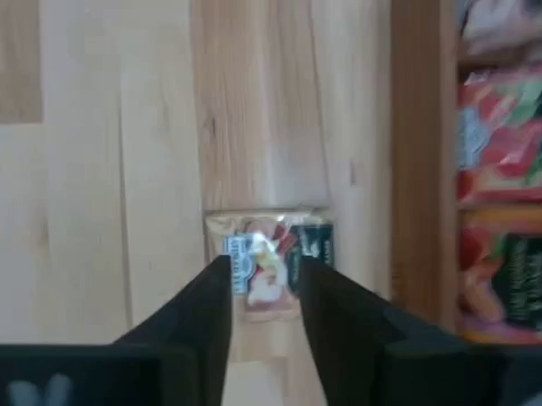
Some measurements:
Prompt: How far away from the fingertips is the pale tea sachet at (270, 244) (inches)? Leave out the unit.
Response: 4.1

